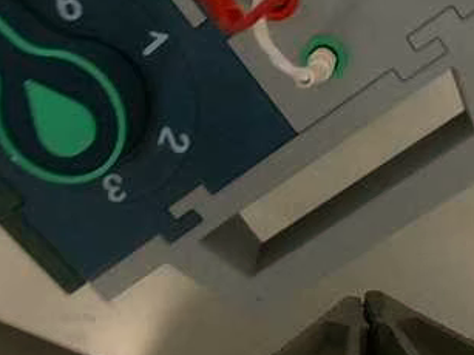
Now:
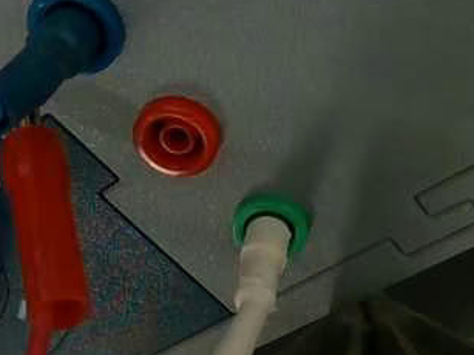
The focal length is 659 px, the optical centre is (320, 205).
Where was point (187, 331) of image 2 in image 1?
[269, 148]
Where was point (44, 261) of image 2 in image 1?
[222, 3]
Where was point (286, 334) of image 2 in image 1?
[329, 150]
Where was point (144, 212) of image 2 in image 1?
[249, 53]
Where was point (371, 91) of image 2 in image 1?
out of view
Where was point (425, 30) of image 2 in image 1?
out of view
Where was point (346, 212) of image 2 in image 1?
[367, 49]
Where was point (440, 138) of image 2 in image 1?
out of view
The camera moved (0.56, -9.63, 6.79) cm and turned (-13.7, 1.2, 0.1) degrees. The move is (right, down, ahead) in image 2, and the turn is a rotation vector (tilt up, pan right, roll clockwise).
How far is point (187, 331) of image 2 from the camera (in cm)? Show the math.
Match in image 1: (269, 148)
Lens distortion: small
With the camera's turn undone = (269, 148) rotated by (13.7, -1.2, -0.1) degrees = (252, -18)
Shift in y = -18 − 331 = -349 px
Pixels from centre = -18 − 205 = -223 px
Depth = (focal length × move down − pixels from centre × move ahead) / shift = (659 × (-9.63) − (-223) × 6.79) / (-349) = (-6346.17 − (-1514.17)) / (-349) = -4832 / (-349) = 13.8 cm
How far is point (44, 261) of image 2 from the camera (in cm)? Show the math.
Match in image 1: (222, 3)
Lens distortion: small
With the camera's turn undone = (222, 3) rotated by (13.7, -1.2, -0.1) degrees = (195, -188)
Shift in y = -188 − 261 = -449 px
Pixels from centre = -188 − 205 = -393 px
Depth = (focal length × move down − pixels from centre × move ahead) / shift = (659 × (-9.63) − (-393) × 6.79) / (-449) = (-6346.17 − (-2668.47)) / (-449) = -3677.7 / (-449) = 8.2 cm
